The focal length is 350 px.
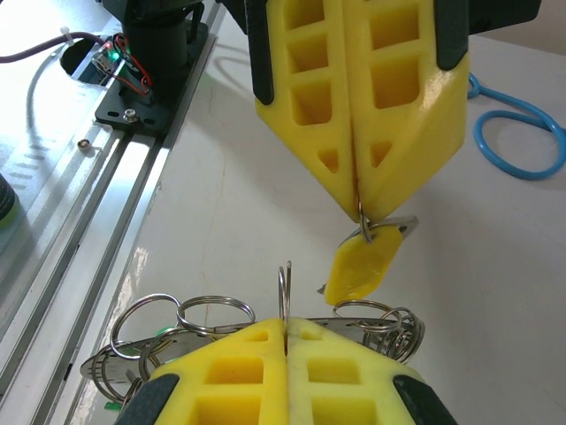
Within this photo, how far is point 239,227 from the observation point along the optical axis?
299mm

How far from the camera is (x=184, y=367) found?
0.07 metres

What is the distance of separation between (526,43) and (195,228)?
672mm

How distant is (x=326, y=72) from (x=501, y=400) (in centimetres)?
29.0

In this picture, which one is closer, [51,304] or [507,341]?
[51,304]

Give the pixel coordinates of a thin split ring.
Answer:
[285,287]

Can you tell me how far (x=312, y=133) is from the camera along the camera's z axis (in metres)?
0.09

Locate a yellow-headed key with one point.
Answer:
(363,266)

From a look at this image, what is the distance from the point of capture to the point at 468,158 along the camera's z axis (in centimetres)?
39.8

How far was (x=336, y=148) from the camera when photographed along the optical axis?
8.3 centimetres

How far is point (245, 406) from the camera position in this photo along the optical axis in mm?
59

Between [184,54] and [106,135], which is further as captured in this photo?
[184,54]

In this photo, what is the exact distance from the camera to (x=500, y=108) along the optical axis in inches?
18.29

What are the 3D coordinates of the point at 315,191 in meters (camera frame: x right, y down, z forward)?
(0.033, -0.020, 0.335)

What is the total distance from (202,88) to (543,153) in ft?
1.37

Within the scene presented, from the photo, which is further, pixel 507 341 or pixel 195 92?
pixel 195 92

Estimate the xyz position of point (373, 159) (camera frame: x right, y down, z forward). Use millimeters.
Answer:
(22, -12, 81)

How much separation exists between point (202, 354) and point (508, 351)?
0.986ft

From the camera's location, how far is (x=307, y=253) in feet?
0.97
